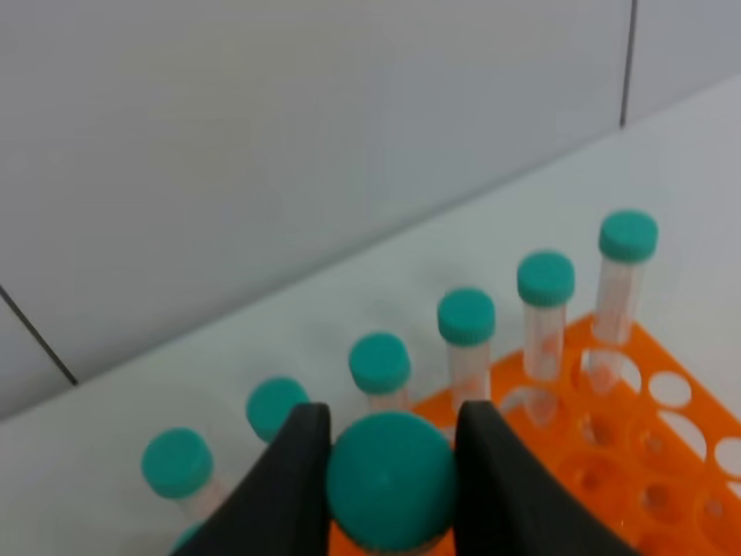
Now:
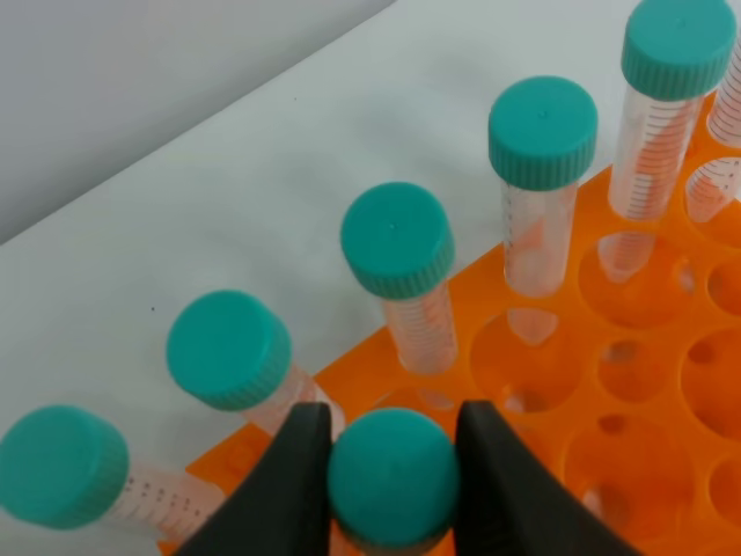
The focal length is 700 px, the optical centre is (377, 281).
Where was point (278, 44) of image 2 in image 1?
[317, 244]
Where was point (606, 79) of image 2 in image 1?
hidden
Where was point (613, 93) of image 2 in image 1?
hidden
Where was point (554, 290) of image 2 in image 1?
hidden
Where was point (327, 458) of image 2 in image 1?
on the gripper
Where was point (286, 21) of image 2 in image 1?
[325, 229]
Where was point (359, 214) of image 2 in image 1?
[361, 348]
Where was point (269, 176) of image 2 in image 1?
[299, 334]
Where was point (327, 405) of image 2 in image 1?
on the gripper
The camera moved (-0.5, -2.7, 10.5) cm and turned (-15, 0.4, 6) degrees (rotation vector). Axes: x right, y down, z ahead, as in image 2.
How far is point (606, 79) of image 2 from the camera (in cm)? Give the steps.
In image 1: hidden, so can't triangulate
Estimated depth ≈ 28.6 cm
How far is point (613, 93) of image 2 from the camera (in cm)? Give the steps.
In image 1: hidden, so can't triangulate
Estimated depth ≈ 28.3 cm
